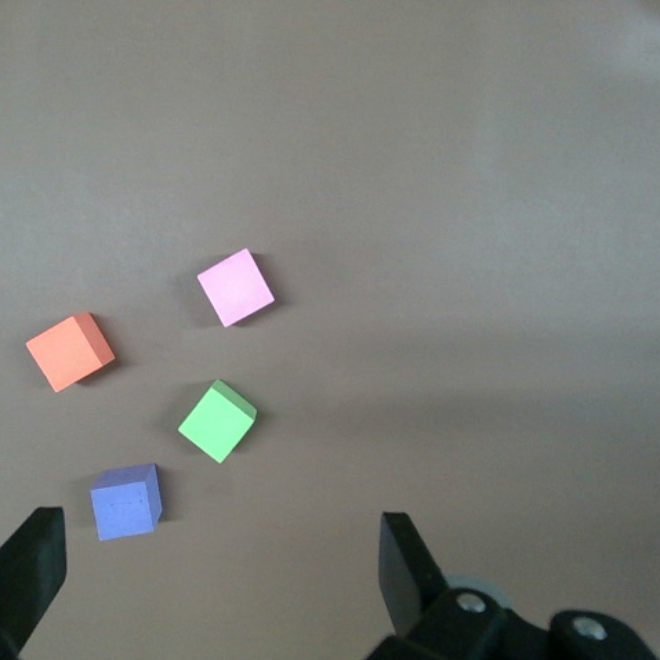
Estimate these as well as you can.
Operator question: is the green block at pixel (220, 420) on the right of the gripper?

nope

How far left/right must the TCP travel to sit in line with the orange block at pixel (69, 351)? I need it in inches. A rough figure will do.

7 to the left

How much do I need to move up or down, in my own frame, to center the gripper on the pink block at pixel (235, 286)? I need it in inches. A rough figure will do.

3 up

Which vertical adjustment, up or down in the camera picture, aims the jaws straight at the orange block at pixel (69, 351)?

up

